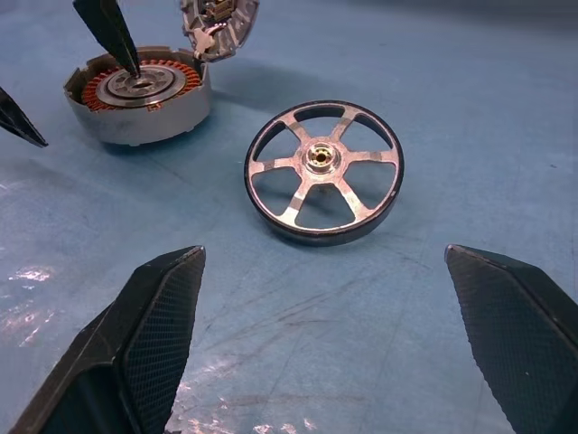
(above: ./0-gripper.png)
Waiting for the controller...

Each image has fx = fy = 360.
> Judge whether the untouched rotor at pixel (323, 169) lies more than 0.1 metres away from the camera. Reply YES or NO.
YES.
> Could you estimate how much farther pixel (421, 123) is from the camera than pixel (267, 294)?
0.089 metres.
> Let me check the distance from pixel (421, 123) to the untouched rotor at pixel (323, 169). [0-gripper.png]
0.117 metres.
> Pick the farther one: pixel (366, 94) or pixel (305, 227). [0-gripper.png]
Pixel (366, 94).
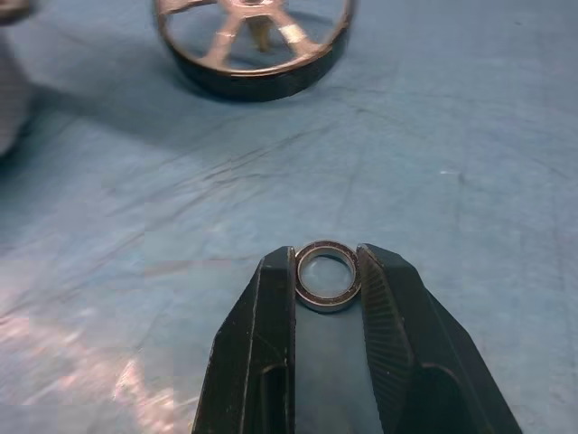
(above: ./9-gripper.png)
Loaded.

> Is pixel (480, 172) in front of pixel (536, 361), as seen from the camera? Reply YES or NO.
NO.
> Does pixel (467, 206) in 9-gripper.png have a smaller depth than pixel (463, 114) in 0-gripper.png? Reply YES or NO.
YES.
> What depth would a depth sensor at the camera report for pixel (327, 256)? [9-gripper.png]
0.110 metres.
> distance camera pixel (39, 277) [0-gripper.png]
0.180 metres.
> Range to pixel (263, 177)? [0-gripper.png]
0.224 metres.
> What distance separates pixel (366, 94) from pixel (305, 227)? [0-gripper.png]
0.150 metres.
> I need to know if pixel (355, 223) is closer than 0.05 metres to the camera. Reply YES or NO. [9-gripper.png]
NO.
